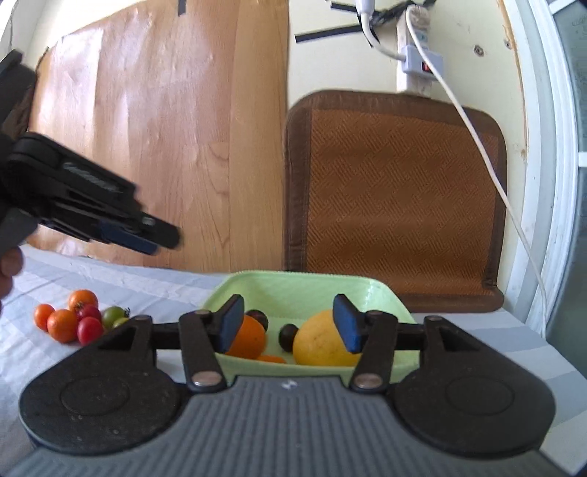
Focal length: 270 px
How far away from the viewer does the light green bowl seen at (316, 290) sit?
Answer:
0.306 m
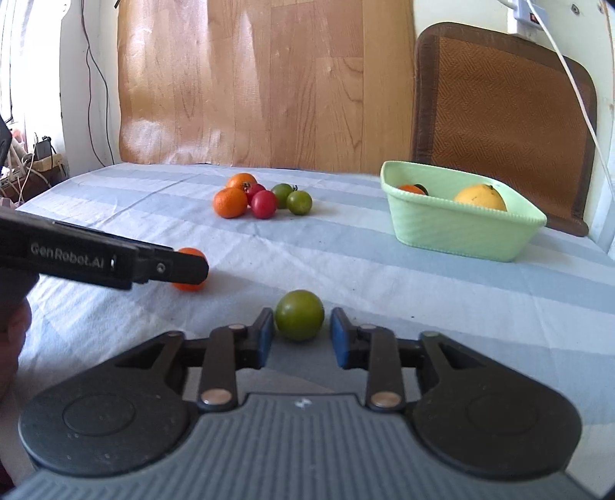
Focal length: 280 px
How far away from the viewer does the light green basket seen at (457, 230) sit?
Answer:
0.223 m
